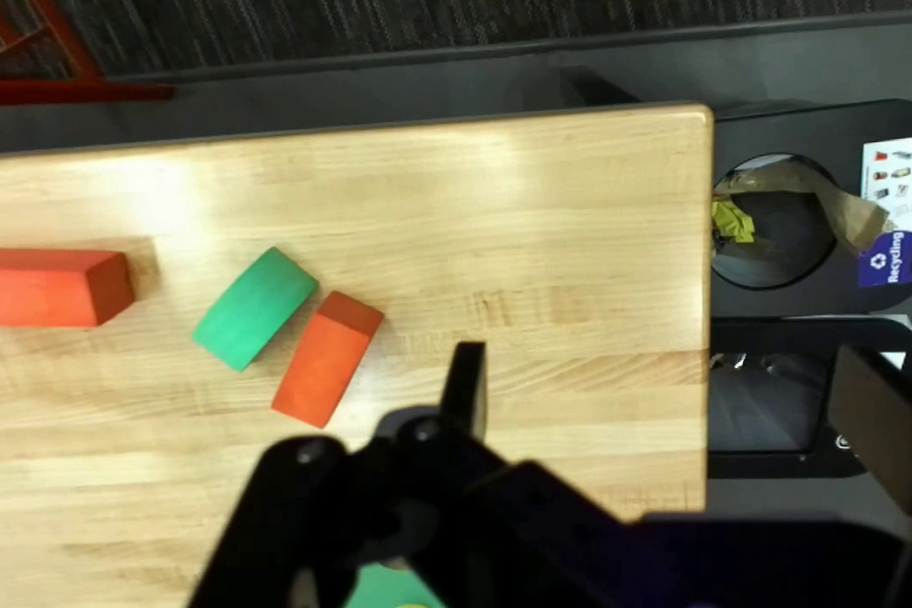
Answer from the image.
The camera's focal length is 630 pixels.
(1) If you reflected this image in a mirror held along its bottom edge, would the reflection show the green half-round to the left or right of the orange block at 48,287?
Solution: Right.
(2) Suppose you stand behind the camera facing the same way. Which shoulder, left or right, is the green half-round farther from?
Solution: Right.
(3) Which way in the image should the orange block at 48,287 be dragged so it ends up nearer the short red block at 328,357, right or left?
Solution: Right.
